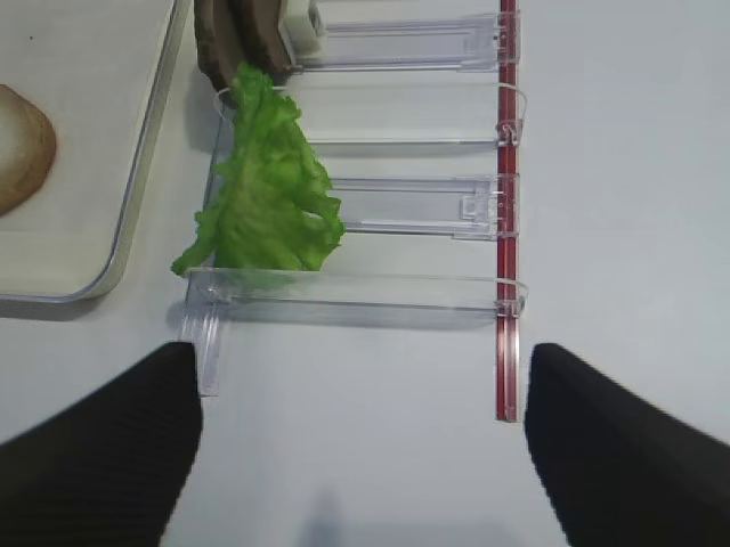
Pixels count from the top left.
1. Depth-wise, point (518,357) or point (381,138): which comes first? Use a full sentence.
Looking at point (518,357) and point (381,138), what sits nearer the lens is point (518,357).
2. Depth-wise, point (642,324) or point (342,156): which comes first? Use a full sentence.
Looking at point (642,324) and point (342,156), what sits nearer the lens is point (642,324).
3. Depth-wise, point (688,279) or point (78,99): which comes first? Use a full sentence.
Looking at point (688,279) and point (78,99), what sits nearer the lens is point (688,279).
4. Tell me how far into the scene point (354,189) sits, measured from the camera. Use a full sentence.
The picture puts point (354,189) at a depth of 34.3 cm.
